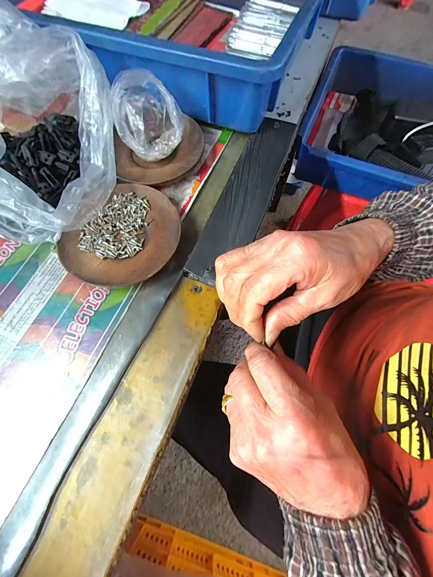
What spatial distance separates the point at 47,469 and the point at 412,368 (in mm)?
289

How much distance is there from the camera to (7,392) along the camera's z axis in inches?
8.32

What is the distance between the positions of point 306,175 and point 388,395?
1.206ft

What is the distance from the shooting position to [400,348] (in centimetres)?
22.2

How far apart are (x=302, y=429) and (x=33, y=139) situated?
387 millimetres

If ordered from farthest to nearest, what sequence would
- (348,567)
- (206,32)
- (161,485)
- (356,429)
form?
(161,485)
(206,32)
(356,429)
(348,567)

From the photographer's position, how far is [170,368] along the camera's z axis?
0.21 meters

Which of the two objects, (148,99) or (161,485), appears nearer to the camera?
(148,99)

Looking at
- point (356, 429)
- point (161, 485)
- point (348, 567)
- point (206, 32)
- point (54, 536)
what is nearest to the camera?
point (348, 567)

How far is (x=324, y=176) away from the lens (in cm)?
42.6

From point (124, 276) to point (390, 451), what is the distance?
0.26 metres

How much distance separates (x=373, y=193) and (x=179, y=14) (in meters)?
0.41

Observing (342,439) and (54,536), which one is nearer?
(342,439)

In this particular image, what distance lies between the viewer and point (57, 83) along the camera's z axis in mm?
267

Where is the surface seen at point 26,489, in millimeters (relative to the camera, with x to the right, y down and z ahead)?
(-139, 147, 186)

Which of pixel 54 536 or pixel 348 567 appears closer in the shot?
pixel 348 567

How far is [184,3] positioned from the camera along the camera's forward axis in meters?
0.39

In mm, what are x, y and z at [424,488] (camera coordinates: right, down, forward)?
(137, 132, 169)

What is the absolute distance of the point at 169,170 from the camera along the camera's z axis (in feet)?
0.94

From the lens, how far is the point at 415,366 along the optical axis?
7.84 inches

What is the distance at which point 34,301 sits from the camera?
0.24m

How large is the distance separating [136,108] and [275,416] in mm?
323

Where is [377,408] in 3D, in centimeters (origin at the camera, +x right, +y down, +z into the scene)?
(13.8, 10.3, 22.0)
